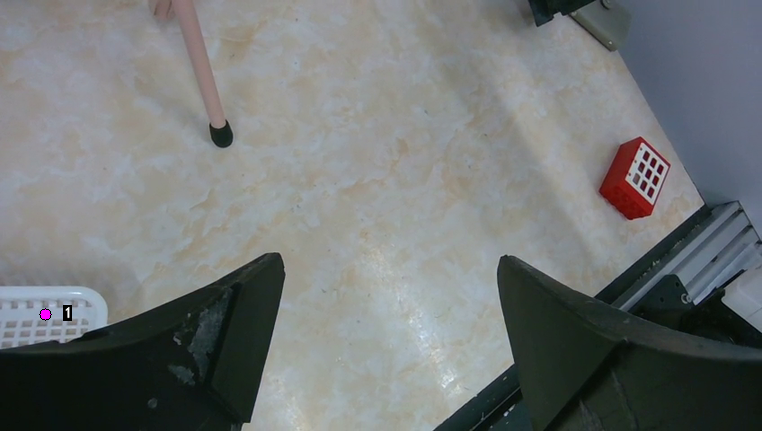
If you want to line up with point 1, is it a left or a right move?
Left.
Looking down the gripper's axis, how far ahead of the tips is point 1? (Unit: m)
0.054 m.
